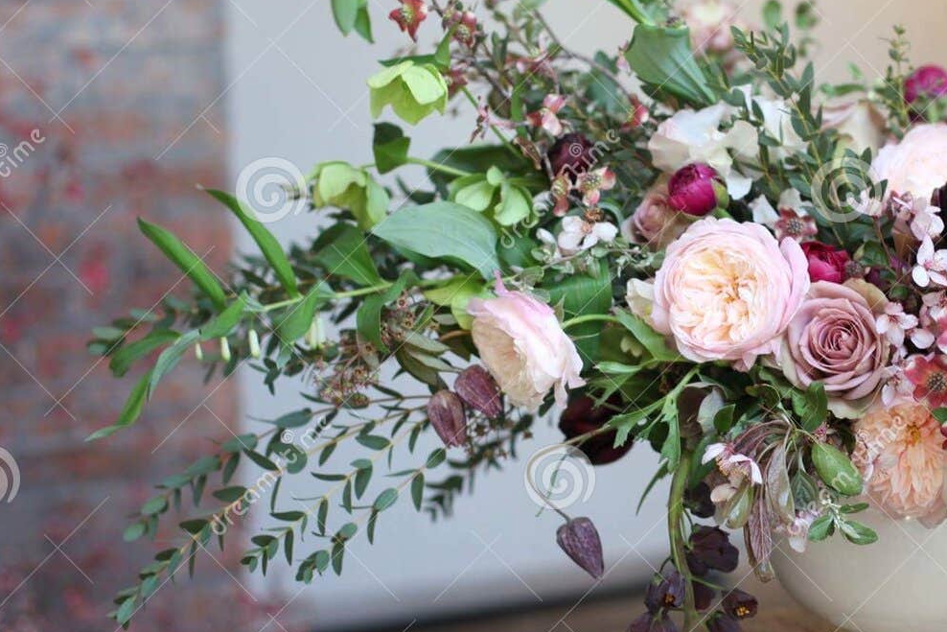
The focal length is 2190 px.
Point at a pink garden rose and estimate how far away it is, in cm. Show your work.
Position in the image: (728, 291)
Opposite edges: (657, 327), (803, 252)
Apparent size = √((803 − 657)² + (327 − 252)²) = 164 px
Actual size ≈ 9.6 cm
Distance from the camera = focal length × actual size ÷ apparent size = 2190 × 9.6 ÷ 164 = 128.2 cm
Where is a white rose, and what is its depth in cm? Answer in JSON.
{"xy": [934, 159], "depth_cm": 133.2}
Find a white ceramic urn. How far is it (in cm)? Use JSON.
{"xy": [905, 626], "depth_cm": 140.8}
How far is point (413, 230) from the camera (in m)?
1.29
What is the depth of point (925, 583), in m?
1.39
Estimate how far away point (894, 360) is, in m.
1.27
